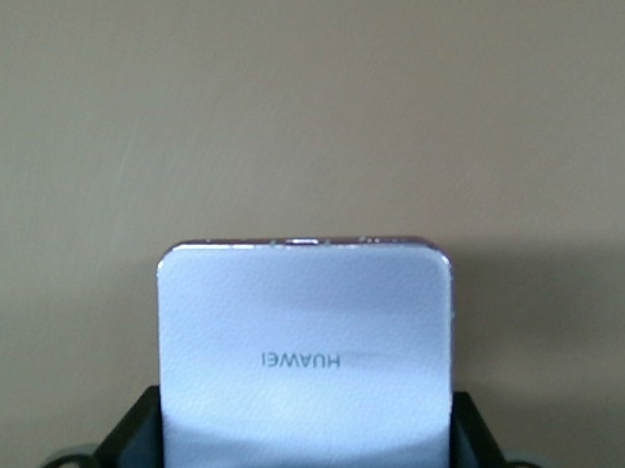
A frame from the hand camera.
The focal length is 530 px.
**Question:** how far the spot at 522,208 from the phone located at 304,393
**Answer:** Approximately 9.0 cm

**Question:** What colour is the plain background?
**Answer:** Greyish beige

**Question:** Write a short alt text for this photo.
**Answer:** A Huawei phone held upside down in a gripper against a plain surface.

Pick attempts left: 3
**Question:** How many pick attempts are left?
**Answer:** 3 attempts

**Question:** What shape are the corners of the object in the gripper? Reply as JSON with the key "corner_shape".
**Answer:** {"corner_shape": "rounded"}

